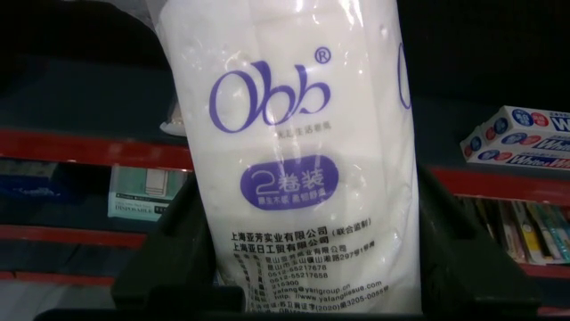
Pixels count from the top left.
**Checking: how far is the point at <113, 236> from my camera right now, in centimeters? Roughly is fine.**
Maybe 72 centimeters.

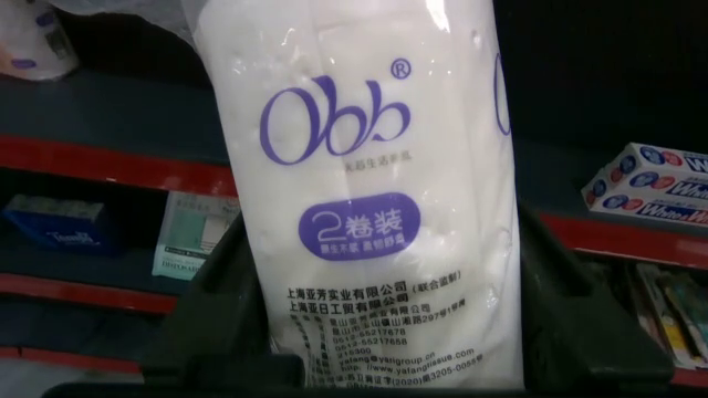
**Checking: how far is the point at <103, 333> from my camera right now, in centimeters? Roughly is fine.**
Maybe 103 centimeters.

